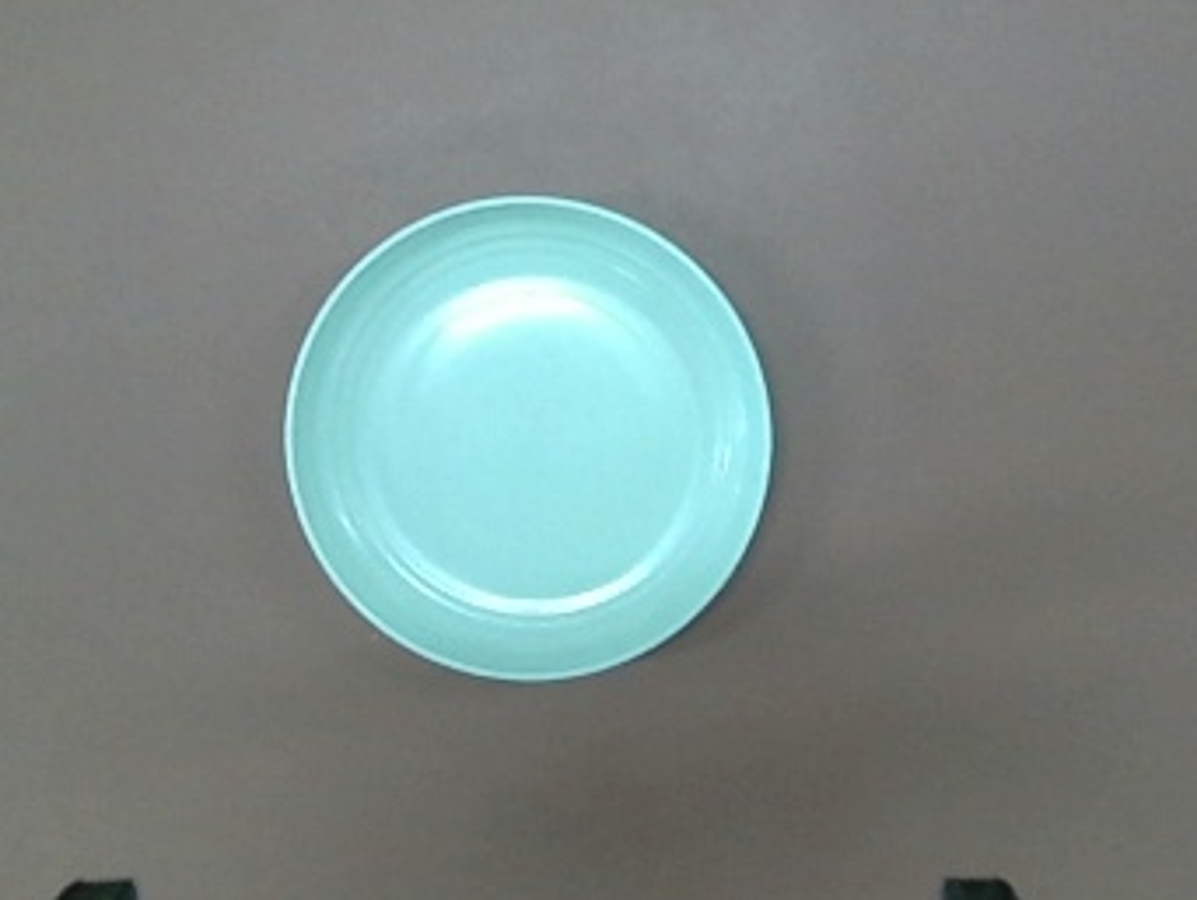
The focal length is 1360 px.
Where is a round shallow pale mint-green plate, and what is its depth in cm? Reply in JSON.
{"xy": [523, 439], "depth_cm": 56.8}
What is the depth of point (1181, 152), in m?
0.559
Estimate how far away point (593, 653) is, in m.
0.561
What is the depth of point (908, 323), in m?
0.567
